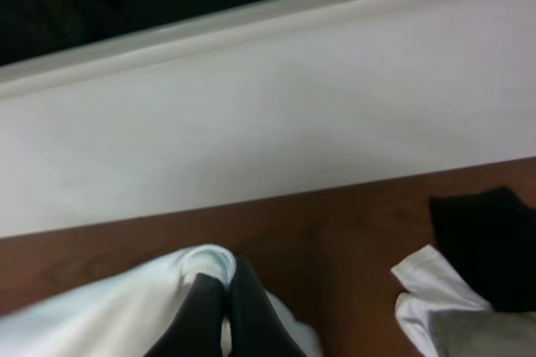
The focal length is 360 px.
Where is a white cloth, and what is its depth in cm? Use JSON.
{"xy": [440, 291], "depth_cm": 52.3}
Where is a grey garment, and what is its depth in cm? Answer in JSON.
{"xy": [471, 334], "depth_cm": 44.9}
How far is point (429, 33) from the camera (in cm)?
45.7
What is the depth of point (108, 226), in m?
0.774
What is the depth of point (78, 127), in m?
0.567
